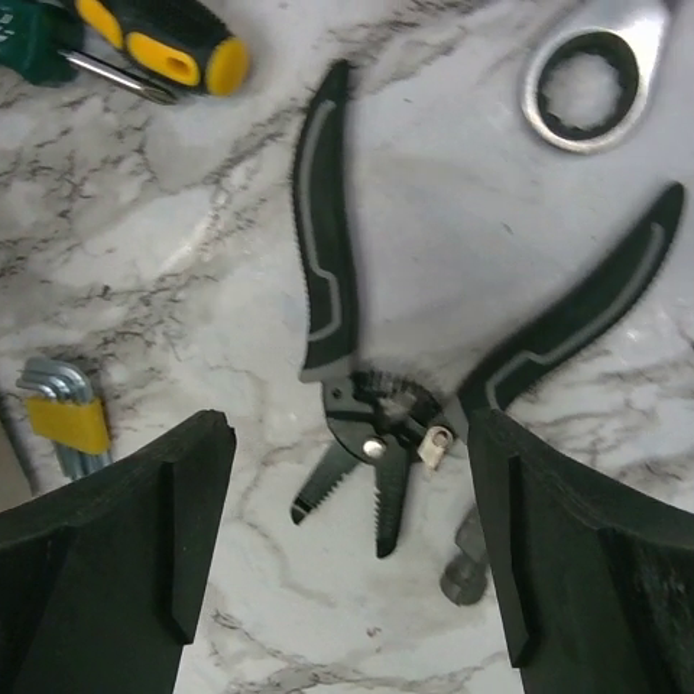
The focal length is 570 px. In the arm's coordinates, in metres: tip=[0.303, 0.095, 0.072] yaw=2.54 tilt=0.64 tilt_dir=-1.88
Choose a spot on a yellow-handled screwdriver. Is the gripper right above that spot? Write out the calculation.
Yellow-handled screwdriver: pixel (177, 39)
Spot straight below the gripper: (389, 364)
Error right in the image ~ -0.057 m
Error up in the image ~ 0.103 m
Image right, in the arm's axes = (cos(yaw), sin(yaw)) = (cos(2.54), sin(2.54)) = (-0.824, 0.566)
Image up, in the arm's axes = (-sin(yaw), cos(yaw)) = (-0.566, -0.824)
Move = error right * image right + error up * image up = -0.057 * (-0.824, 0.566) + 0.103 * (-0.566, -0.824) = (-0.011, -0.117) m
Goal = tip + move = (0.303, 0.095) + (-0.011, -0.117) = (0.292, -0.022) m
Distance to move = sqrt((-0.011)**2 + (-0.117)**2) = 0.118 m
Lined up (within 0.02 m)? 0.118 >= 0.02, so no
